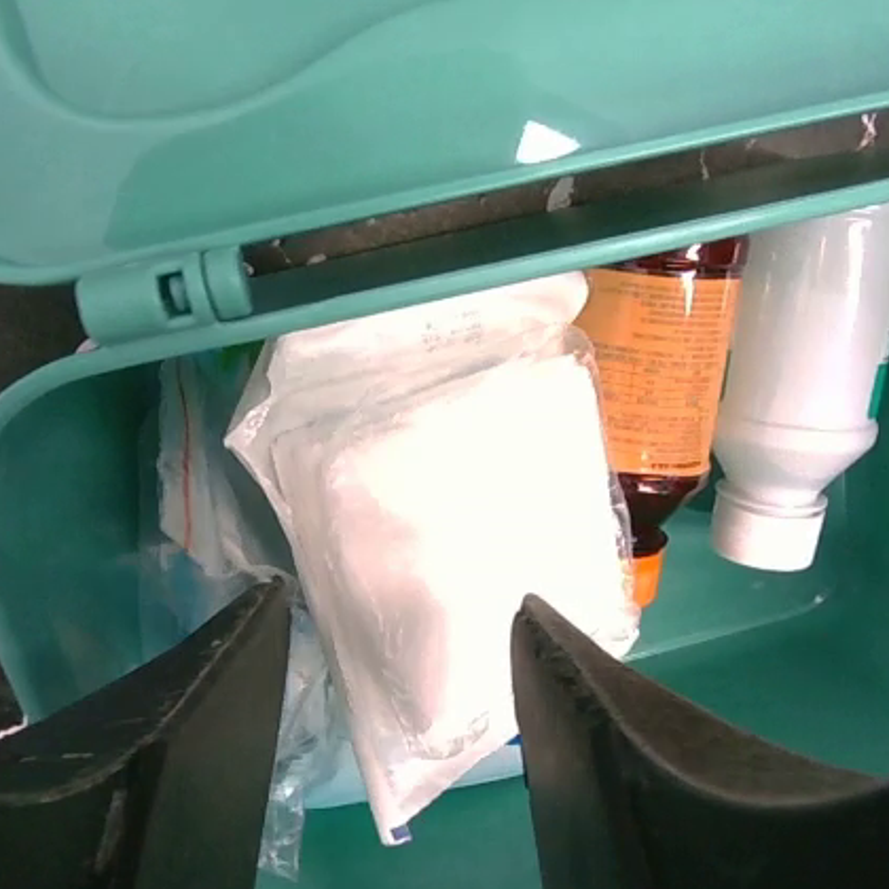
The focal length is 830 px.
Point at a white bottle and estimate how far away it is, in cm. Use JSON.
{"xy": [824, 286], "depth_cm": 19.6}
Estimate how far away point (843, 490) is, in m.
0.257
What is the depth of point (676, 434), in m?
0.200
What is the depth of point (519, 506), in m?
0.163
